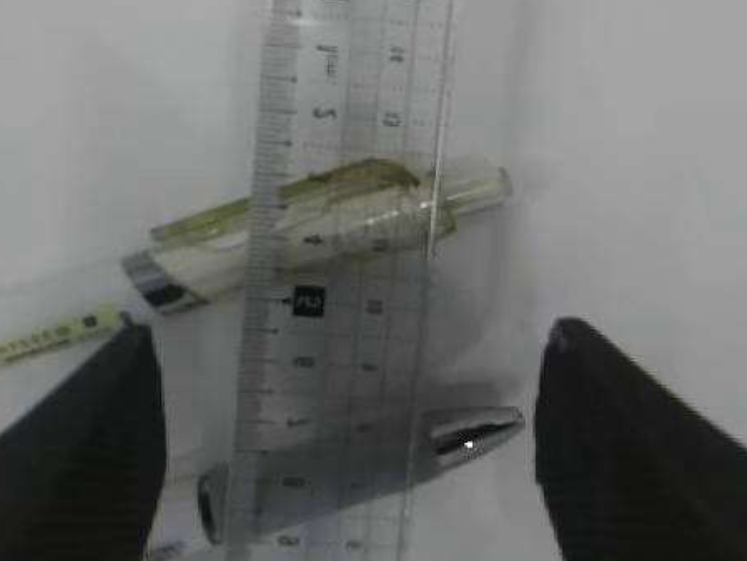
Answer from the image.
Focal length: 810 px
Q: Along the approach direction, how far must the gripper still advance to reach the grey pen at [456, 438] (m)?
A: The axial distance from the jaws to the grey pen at [456, 438] is 0.008 m.
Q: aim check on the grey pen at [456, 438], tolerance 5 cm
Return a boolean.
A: true
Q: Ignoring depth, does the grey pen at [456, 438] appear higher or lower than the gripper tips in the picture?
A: In the picture, the grey pen at [456, 438] appears lower than the gripper tips.
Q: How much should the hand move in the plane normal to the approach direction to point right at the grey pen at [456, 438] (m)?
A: The in-plane displacement from the gripper axis to the grey pen at [456, 438] amounts to 0.019 m right and 0.025 m down.
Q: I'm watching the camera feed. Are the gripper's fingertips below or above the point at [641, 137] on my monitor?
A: The gripper's fingertips appear below the point at [641, 137] in the picture.
